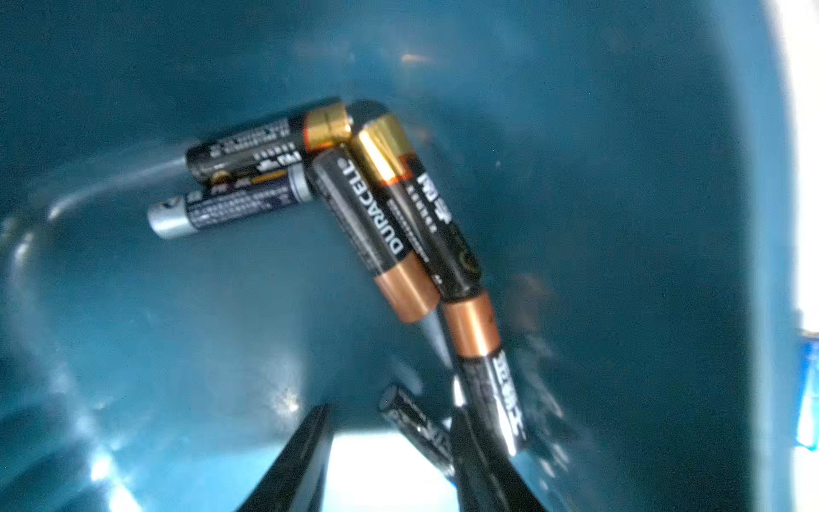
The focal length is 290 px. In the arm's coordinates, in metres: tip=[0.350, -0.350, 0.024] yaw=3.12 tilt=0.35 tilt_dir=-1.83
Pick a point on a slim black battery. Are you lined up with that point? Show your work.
Slim black battery: pixel (412, 420)
Going straight down, the gripper lands at: (399, 418)
Gap right in the image ≈ 0.004 m
Gap up in the image ≈ 0.001 m
Image right, in the arm's axes = (cos(yaw), sin(yaw)) = (cos(3.12), sin(3.12)) = (-1.000, 0.022)
Image up, in the arm's axes = (-sin(yaw), cos(yaw)) = (-0.022, -1.000)
Move = gap right * image right + gap up * image up = 0.004 * (-1.000, 0.022) + 0.001 * (-0.022, -1.000) = (-0.004, -0.001) m
Target = tip + move = (0.350, -0.350) + (-0.004, -0.001) = (0.346, -0.351) m
Distance to move = sqrt((-0.004)^2 + (-0.001)^2) = 0.004 m
Lined up (within 0.02 m)? 0.004 < 0.02, so yes
